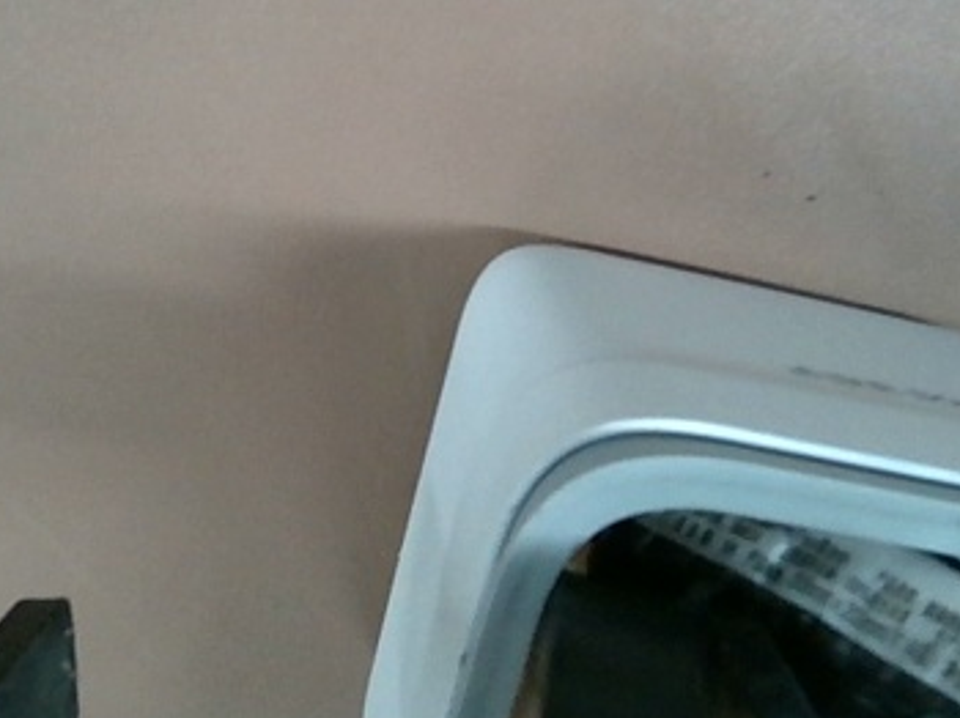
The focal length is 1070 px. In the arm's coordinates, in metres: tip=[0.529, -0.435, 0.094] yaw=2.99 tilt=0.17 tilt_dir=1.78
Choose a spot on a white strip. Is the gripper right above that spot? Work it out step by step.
White strip: pixel (933, 623)
Going straight down, the gripper lands at: (384, 429)
Offset right in the image ≈ 0.078 m
Offset up in the image ≈ 0.014 m (as if seen from straight overhead; perspective puts the point's pixel below the landing spot)
Image right, in the arm's axes = (cos(yaw), sin(yaw)) = (cos(2.99), sin(2.99)) = (-0.989, 0.151)
Image up, in the arm's axes = (-sin(yaw), cos(yaw)) = (-0.151, -0.989)
Move = offset right * image right + offset up * image up = 0.078 * (-0.989, 0.151) + 0.014 * (-0.151, -0.989) = (-0.079, -0.002) m
New position = tip + move = (0.529, -0.435) + (-0.079, -0.002) = (0.450, -0.437) m
Length of the move = sqrt((-0.079)^2 + (-0.002)^2) = 0.079 m
Lined up (within 0.02 m)? 0.079 >= 0.02, so no
